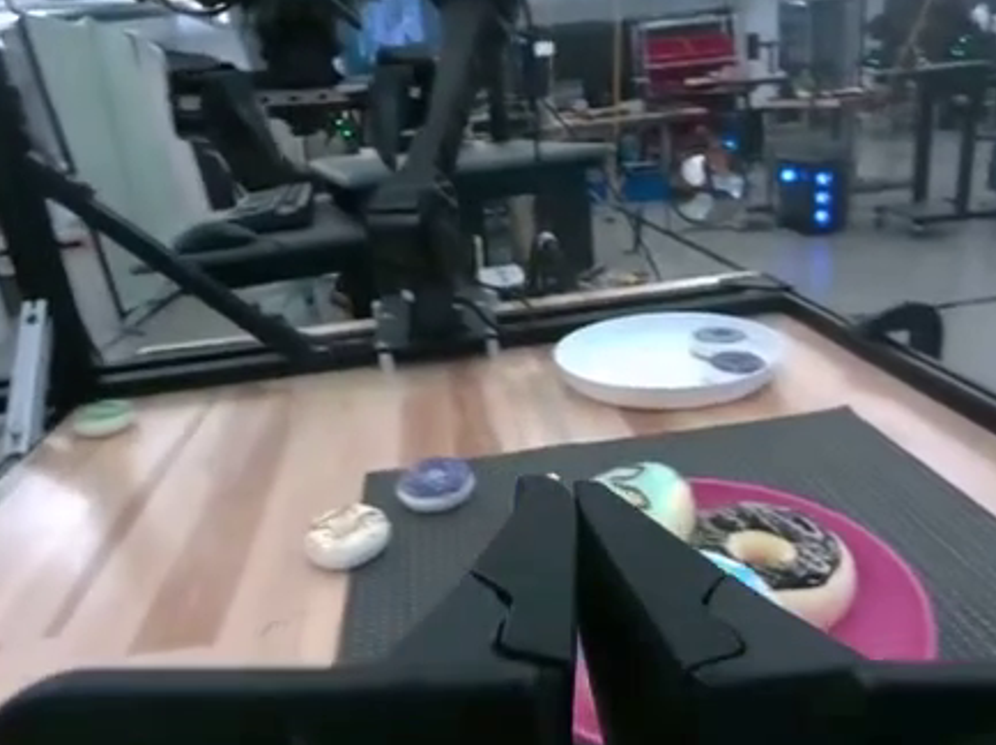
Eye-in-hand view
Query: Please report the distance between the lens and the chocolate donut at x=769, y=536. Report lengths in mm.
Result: Somewhere near 357 mm.
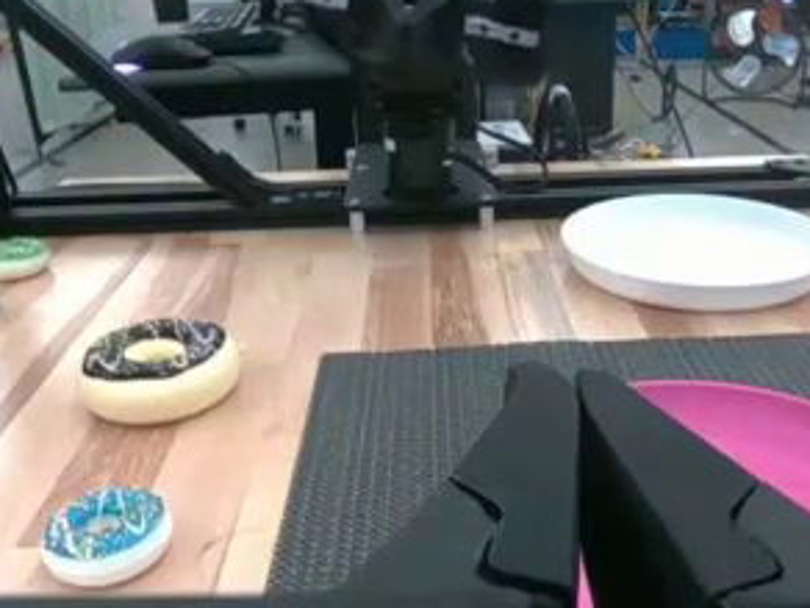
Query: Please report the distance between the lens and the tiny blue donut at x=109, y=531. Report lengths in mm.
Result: Somewhere near 355 mm.
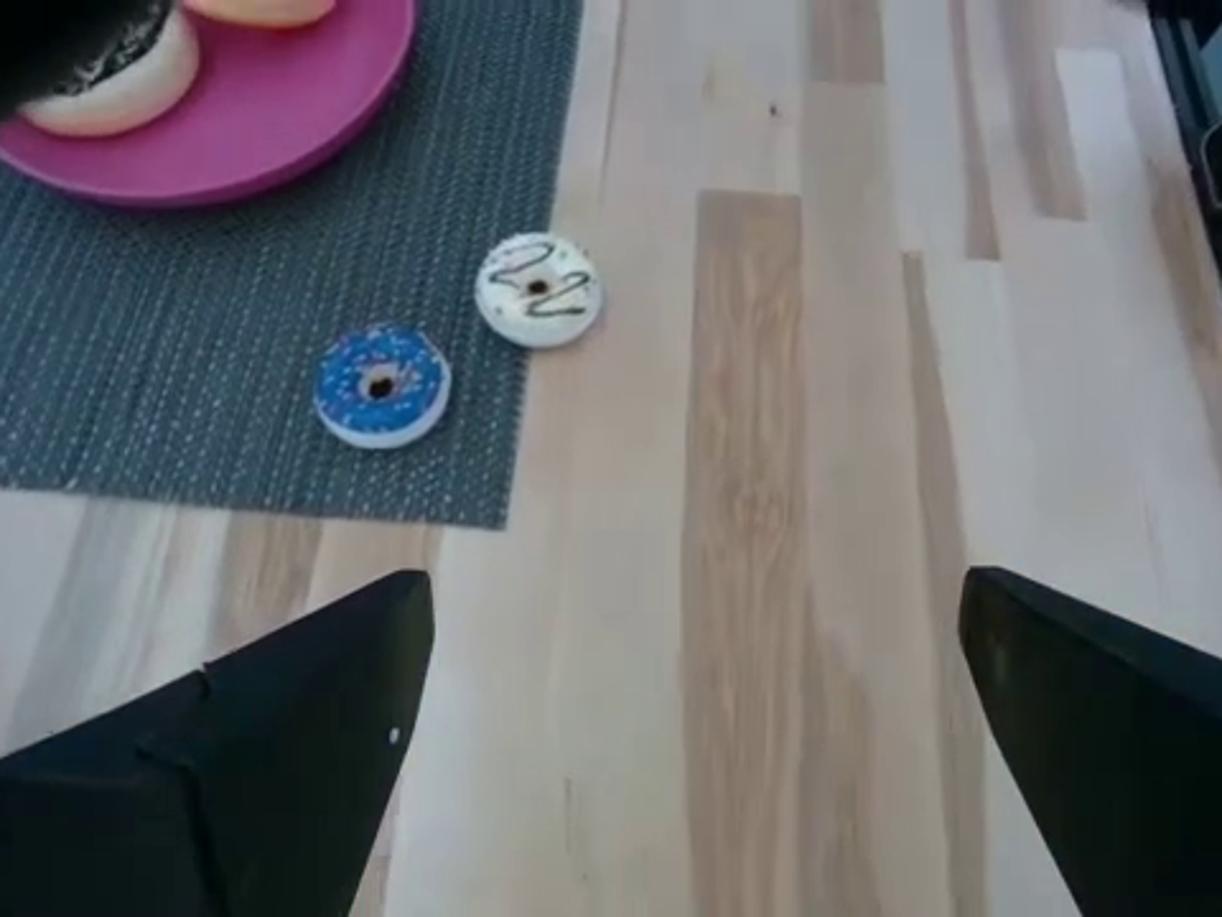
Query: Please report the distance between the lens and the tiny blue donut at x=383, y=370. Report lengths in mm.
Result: Somewhere near 309 mm.
